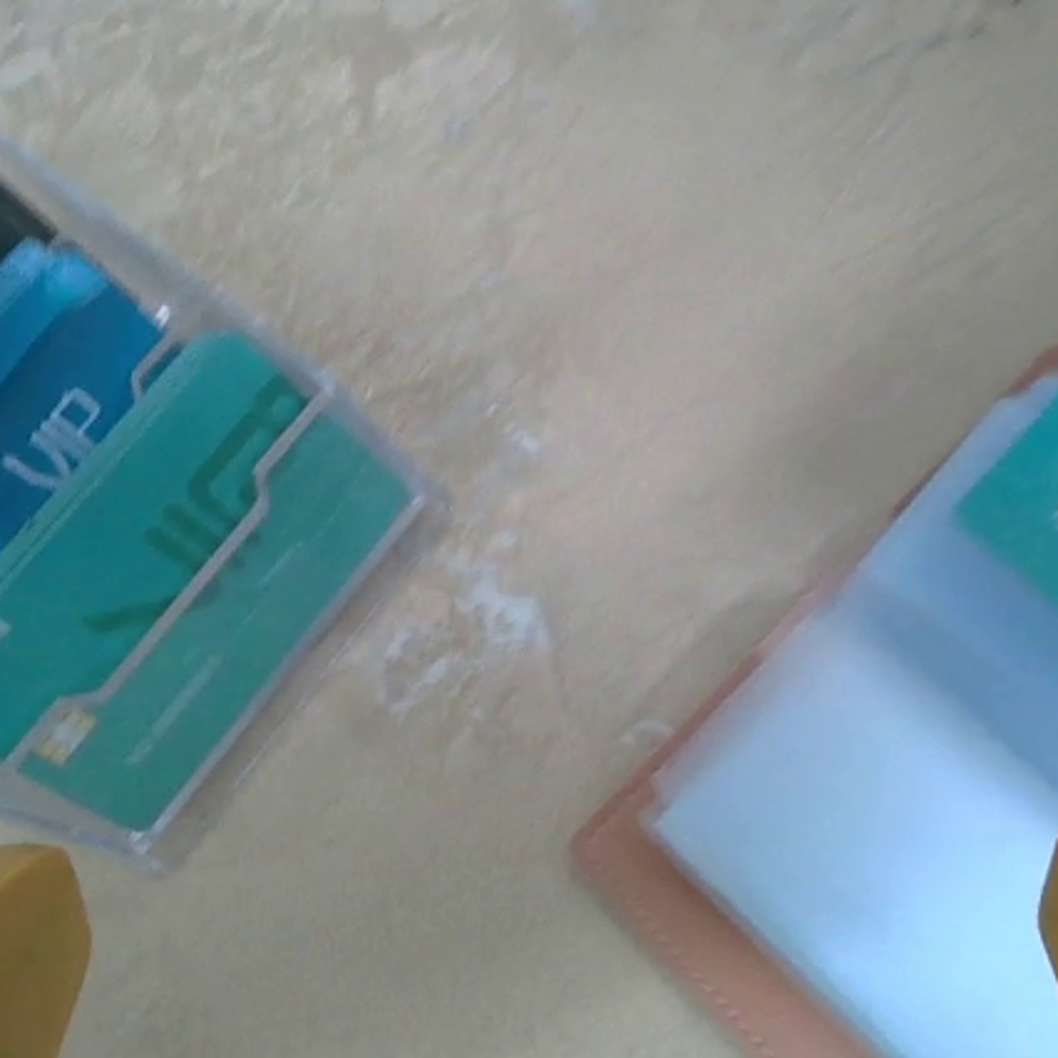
How much length does the teal credit card at pixel x=103, y=656 have? Answer in centimeters. A rough figure will do. Leave out the unit.
Answer:
9
What depth does the camera see the teal credit card at pixel x=103, y=656 at? Answer in centimeters. A rough figure will do. Leave out the unit.
Answer:
19
check: width of the teal credit card at pixel x=103, y=656 < 9.1 cm? (yes/no)
Answer:
yes
